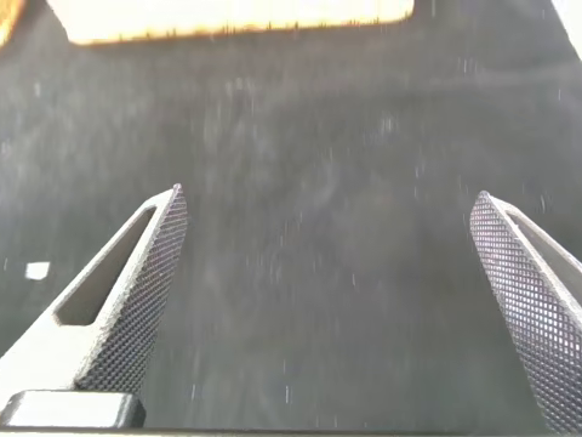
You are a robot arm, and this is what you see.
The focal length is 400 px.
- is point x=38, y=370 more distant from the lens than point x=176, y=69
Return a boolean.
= False
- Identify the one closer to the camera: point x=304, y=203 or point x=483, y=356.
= point x=483, y=356
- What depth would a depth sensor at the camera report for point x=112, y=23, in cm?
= 43.2
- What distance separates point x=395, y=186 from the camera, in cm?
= 32.9
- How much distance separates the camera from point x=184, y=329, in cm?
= 29.6
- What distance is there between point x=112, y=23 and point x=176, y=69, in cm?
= 9.3
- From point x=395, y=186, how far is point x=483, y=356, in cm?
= 14.4
